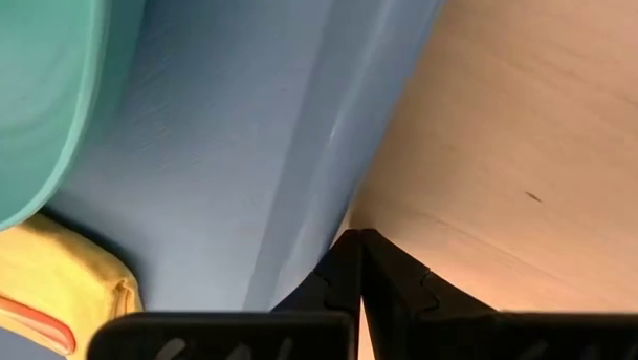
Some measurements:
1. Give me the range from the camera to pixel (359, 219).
4 in
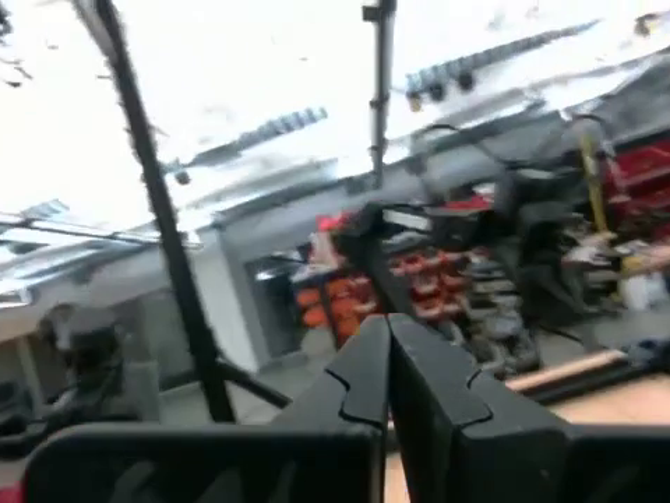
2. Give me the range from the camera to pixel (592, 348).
101 in
